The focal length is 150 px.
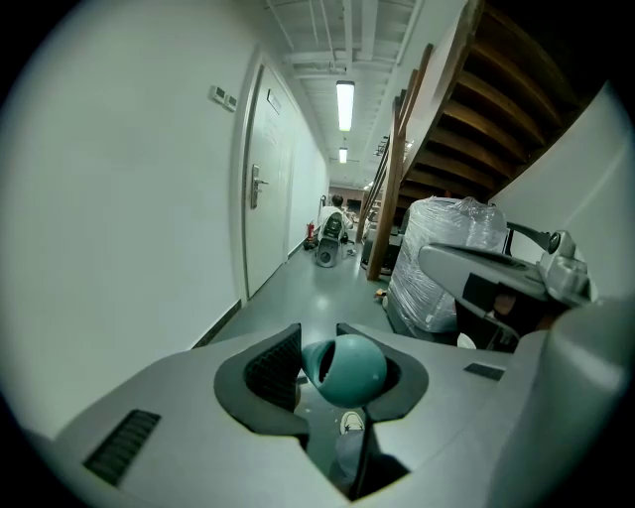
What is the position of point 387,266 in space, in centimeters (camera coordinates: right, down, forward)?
(110.4, 21.5, 224.6)

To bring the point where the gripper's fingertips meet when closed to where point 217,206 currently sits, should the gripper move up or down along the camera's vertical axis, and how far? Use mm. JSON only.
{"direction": "up", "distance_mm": 342}

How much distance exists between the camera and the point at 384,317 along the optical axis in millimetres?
1339

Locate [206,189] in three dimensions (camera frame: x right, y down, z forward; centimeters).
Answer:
(-62.4, -36.1, 69.9)

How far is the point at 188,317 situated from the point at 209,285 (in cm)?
25.1

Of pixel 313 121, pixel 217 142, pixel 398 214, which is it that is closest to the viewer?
pixel 217 142

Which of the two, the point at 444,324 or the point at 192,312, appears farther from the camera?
the point at 444,324

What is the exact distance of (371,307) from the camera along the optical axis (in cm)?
149.9

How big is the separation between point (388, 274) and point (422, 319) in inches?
55.96

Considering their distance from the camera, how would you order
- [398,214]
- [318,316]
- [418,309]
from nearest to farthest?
[418,309] → [318,316] → [398,214]

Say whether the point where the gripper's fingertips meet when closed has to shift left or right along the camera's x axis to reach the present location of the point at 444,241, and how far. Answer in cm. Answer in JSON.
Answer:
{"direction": "right", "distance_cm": 80.4}

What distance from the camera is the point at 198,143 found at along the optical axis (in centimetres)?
54.8

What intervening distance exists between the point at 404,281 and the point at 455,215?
0.661 meters

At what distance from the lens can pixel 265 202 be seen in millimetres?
1384

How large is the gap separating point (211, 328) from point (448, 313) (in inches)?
65.51

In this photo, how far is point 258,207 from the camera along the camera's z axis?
4.177ft

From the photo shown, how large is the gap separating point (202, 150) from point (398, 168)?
1.927 m

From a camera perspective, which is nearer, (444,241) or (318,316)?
(444,241)

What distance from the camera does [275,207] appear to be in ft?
5.348

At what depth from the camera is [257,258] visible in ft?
4.738

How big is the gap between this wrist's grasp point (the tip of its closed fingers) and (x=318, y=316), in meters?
1.315

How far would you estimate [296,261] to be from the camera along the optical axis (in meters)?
2.458

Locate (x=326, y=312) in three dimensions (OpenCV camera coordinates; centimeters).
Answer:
(8.9, 56.7, 137.9)

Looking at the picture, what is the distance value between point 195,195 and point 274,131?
1061mm

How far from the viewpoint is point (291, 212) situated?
7.229 feet

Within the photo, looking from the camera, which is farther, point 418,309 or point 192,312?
point 418,309

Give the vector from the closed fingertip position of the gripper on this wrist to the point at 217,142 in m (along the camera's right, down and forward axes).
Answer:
(-0.591, -0.701, 0.554)
